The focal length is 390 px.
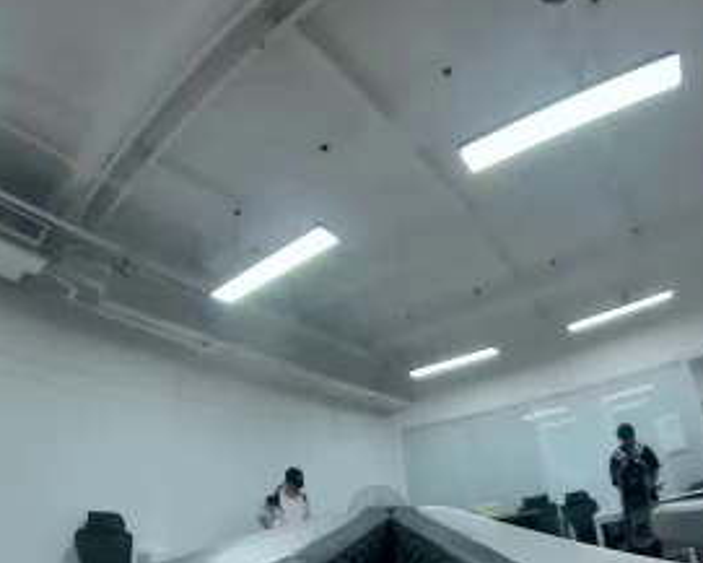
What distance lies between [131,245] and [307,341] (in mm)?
2617

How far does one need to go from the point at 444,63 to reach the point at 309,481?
186.73 inches

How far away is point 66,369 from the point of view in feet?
9.897

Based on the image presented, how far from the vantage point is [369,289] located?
494.1 centimetres

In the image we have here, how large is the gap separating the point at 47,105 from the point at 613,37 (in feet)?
12.774

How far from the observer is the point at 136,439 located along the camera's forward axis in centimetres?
325.7

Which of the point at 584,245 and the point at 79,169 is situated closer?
the point at 79,169

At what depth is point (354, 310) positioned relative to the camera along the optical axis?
5.402 m

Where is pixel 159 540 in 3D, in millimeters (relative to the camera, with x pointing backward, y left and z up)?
(-2975, 1802, -2328)

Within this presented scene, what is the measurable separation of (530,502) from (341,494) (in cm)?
259.8

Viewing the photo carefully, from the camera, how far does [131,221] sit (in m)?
3.542

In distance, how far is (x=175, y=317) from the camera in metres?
3.983

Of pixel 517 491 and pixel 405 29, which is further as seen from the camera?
pixel 517 491

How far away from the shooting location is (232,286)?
9.930ft

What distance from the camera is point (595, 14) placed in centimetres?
206.4

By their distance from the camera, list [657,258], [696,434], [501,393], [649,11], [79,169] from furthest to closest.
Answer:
[501,393] → [657,258] → [696,434] → [79,169] → [649,11]

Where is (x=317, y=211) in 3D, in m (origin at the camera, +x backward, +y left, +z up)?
(-3.695, 0.320, 0.664)

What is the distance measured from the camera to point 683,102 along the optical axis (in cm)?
255.0

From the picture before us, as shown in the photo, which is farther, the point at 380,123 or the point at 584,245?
the point at 584,245

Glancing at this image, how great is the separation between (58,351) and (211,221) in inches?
71.97

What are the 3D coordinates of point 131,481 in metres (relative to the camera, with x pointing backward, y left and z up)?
(-3.047, 2.021, -1.758)

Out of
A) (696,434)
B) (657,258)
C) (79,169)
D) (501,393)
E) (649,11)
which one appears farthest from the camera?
(501,393)

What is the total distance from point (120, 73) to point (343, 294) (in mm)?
3492
